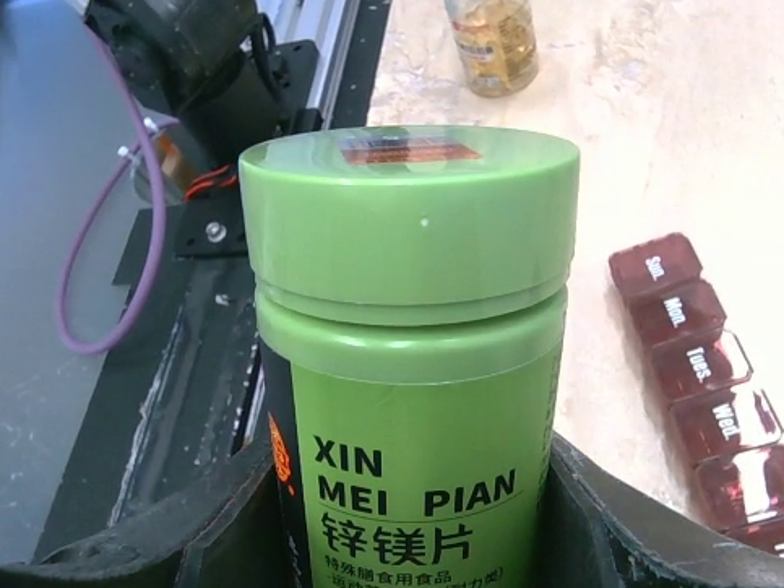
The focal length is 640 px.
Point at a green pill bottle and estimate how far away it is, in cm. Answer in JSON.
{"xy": [413, 249], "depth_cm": 7.6}
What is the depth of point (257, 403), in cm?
38.0
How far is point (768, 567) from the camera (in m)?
0.065
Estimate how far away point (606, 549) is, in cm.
8.3
